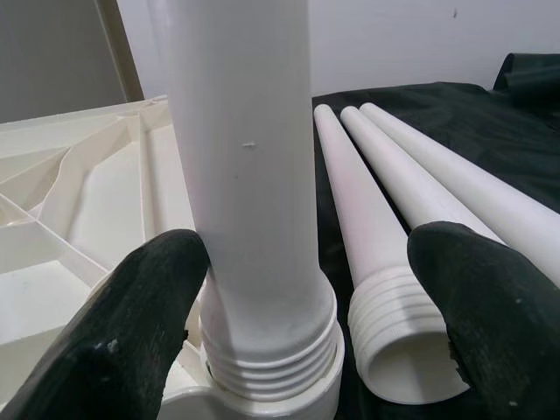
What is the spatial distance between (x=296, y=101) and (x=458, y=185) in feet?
0.623

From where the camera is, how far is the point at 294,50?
0.076 m

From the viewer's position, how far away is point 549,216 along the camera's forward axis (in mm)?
178

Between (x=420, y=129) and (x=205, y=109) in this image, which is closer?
(x=205, y=109)

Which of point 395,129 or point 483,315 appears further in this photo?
point 395,129

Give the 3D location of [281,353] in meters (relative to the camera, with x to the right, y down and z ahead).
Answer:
(0.001, 0.043, 0.101)

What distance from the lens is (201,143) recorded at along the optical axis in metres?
0.080

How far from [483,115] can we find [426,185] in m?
0.261

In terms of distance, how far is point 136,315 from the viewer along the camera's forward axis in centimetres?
6.2

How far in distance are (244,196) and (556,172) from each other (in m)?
0.314

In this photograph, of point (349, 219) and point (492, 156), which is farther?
point (492, 156)

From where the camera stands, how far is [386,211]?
0.195m

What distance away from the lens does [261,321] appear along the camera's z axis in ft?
0.324

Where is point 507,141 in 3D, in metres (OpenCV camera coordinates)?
(0.229, -0.062, 0.353)

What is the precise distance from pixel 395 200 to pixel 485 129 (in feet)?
0.725

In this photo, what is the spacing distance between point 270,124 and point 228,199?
0.020 meters

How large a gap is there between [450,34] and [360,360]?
573 mm

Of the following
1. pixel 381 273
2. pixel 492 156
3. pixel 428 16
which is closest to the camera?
pixel 381 273

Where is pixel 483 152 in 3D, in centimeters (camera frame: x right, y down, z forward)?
(19.2, -4.8, 33.0)

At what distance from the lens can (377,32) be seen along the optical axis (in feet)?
1.785

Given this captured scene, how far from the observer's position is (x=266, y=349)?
0.100 m

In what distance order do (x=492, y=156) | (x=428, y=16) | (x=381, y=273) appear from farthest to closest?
(x=428, y=16) → (x=492, y=156) → (x=381, y=273)

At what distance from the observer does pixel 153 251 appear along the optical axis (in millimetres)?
77
